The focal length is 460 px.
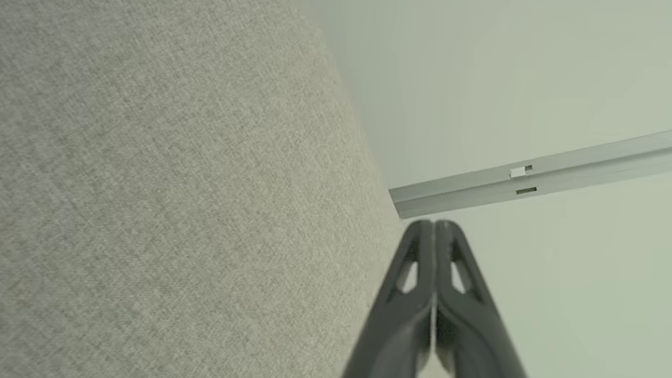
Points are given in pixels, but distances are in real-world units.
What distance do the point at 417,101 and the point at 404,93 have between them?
0.077 feet

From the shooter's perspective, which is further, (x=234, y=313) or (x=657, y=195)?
(x=657, y=195)

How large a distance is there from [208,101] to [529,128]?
57.4cm

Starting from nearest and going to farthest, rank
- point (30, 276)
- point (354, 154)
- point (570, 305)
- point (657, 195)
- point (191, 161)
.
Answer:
point (30, 276) → point (191, 161) → point (354, 154) → point (657, 195) → point (570, 305)

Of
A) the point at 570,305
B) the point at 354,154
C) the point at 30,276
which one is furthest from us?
the point at 570,305

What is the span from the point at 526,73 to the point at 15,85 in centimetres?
63.0

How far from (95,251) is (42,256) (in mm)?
17

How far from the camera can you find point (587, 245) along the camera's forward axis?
747 millimetres

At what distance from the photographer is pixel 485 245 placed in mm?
806

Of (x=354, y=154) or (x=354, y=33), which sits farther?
(x=354, y=33)

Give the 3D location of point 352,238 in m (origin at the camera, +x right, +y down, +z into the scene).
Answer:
(0.014, 0.038, 0.344)

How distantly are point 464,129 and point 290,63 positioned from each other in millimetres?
457

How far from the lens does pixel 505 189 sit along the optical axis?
0.742 m

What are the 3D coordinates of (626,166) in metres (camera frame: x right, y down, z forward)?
(0.461, -0.039, 0.657)

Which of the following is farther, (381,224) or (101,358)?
(381,224)

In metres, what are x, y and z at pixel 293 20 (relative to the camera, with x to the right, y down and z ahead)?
(-0.029, -0.120, 0.338)

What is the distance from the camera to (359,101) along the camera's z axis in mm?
740

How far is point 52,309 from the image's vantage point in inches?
6.06

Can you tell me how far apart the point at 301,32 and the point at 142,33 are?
0.512 ft

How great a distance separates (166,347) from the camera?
0.607 ft

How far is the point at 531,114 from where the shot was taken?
0.668 metres

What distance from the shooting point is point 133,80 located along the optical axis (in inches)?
7.82

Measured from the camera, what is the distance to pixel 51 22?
17.4 centimetres
